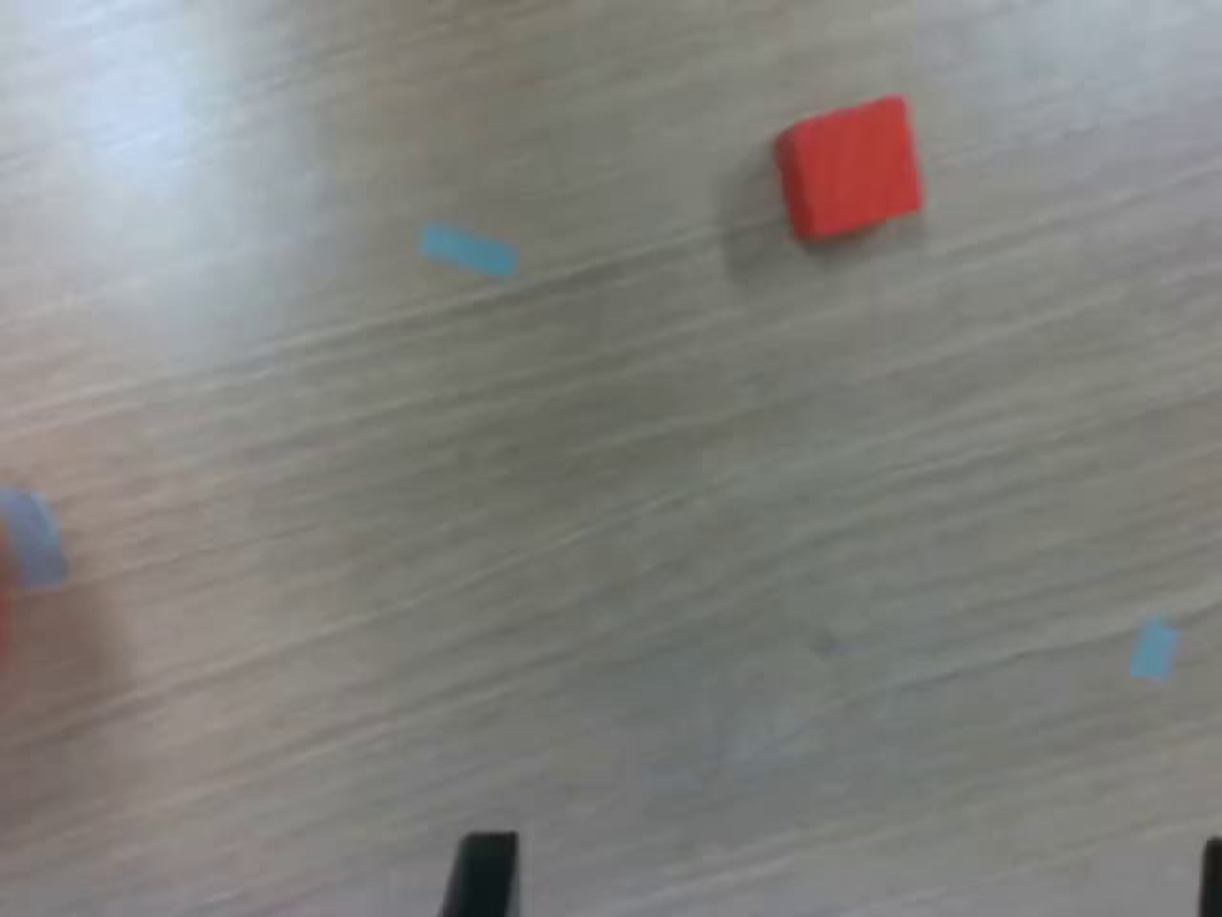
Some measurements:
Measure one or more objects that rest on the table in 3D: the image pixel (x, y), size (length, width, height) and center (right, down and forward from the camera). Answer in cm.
1. red object: [844, 170], [2.8, 2.6, 2.6], [5.3, -6.7, 27.5] cm

